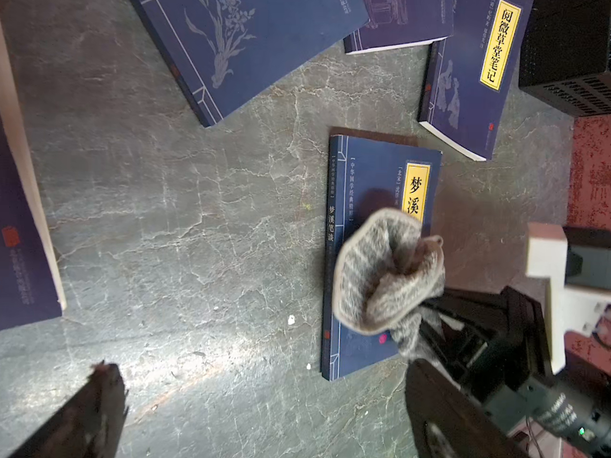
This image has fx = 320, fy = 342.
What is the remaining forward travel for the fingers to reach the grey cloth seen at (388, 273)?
around 5.6 inches

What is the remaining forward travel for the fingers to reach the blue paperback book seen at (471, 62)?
around 12.8 inches

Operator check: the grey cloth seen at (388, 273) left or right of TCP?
right

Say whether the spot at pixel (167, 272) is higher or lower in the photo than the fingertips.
higher

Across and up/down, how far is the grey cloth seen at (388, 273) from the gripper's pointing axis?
3.9 inches to the right; 3.2 inches down

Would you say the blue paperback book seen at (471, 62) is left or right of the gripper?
right

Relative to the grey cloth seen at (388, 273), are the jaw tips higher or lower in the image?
lower

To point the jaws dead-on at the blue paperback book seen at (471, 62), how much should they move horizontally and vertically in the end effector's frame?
9.2 inches to the right; 1.9 inches up

